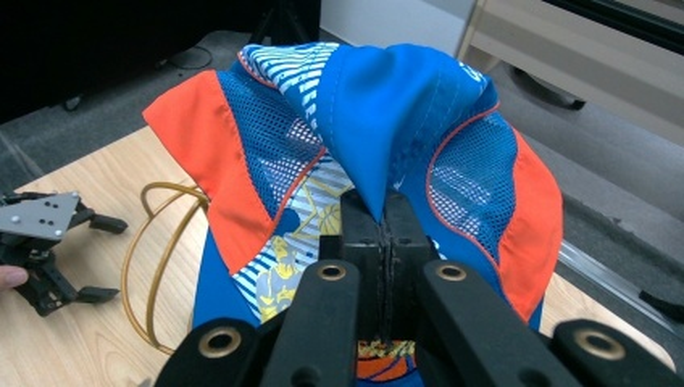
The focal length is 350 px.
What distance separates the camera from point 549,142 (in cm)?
152.7

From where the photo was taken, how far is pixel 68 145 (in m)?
1.342

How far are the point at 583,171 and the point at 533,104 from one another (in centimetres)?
43.0

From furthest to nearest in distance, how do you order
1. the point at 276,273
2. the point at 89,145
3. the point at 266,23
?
the point at 266,23
the point at 89,145
the point at 276,273

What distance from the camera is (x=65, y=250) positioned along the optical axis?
18.06 inches

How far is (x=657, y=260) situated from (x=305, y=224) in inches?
61.76

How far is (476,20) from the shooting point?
128.4 cm

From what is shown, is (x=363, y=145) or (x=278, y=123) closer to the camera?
(x=363, y=145)

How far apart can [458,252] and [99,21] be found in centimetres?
164.2

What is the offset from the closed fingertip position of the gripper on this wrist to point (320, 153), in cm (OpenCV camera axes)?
(-1.6, -2.3, 1.5)

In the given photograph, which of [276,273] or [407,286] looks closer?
[407,286]

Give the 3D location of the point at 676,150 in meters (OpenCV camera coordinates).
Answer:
(1.497, -0.195, 1.550)

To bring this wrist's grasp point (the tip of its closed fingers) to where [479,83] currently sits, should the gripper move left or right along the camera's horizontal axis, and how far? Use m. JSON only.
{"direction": "right", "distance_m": 0.035}

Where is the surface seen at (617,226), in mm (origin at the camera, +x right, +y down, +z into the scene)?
(1021, 119, 1282)

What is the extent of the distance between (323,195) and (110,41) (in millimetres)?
1643

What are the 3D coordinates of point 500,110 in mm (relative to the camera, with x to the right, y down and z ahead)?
(752, -394, 1634)

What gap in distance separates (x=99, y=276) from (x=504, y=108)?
1691mm

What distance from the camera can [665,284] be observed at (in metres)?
1.157

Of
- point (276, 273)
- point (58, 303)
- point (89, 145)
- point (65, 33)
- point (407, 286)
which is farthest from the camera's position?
point (89, 145)

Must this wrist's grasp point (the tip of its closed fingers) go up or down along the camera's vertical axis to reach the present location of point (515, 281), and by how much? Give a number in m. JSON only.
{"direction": "down", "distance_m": 0.022}

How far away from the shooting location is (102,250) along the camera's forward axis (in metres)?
0.463

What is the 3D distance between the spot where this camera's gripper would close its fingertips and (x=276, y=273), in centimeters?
3.7

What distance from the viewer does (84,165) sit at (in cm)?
54.1

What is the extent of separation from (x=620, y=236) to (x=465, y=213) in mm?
1499

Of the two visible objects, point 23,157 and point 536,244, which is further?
point 23,157

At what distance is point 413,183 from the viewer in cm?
12.5

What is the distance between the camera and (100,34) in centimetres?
132.0
